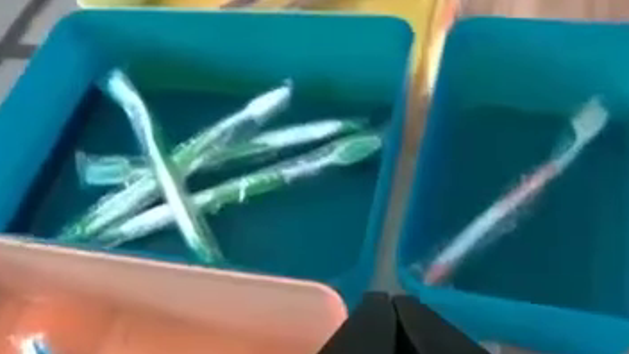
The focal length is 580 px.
- Tell me how far into the scene the large teal bin near 183,117 sits, measured from the camera. Answer in a sentence.
- The range from the camera to the large teal bin near 183,117 is 442mm.
- I'd like to know how much farther the spot at 449,117 is than the spot at 395,313 from where the camera is. Answer in a sentence.
- Relative to the camera, the spot at 449,117 is deeper than the spot at 395,313 by 296mm.
- Can you tell how far the small teal bin near 547,172 is from the camera? Answer in a sentence.
- The range from the camera to the small teal bin near 547,172 is 346mm.
- Which is nearer to us in this shot, the spot at 197,70 or the spot at 206,274? Answer in a sentence.
- Between the spot at 197,70 and the spot at 206,274, the one closer to the camera is the spot at 206,274.
